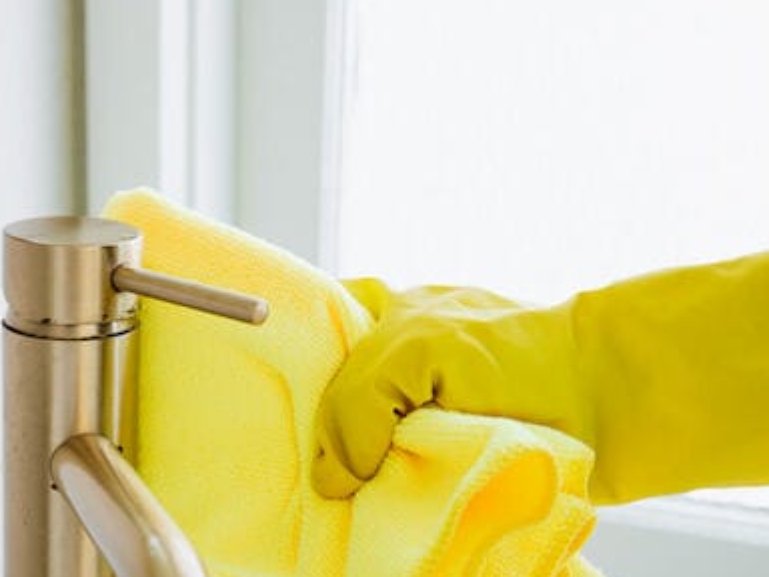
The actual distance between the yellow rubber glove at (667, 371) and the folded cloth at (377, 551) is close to 15 cm.
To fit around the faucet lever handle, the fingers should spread 1 cm.
